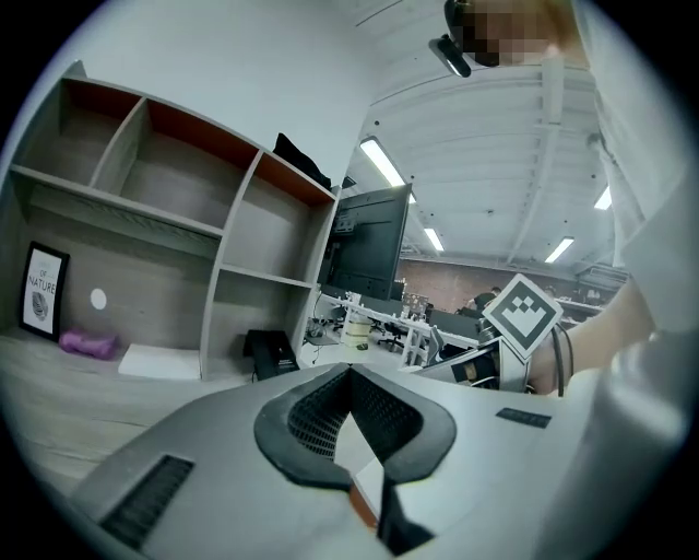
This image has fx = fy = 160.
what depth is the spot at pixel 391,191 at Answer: 94 centimeters.
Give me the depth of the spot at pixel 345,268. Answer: 107 centimeters.
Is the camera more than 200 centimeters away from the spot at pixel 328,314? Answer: Yep.
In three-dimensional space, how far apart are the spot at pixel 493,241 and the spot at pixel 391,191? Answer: 390 centimeters.
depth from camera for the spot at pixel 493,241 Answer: 313 centimeters.
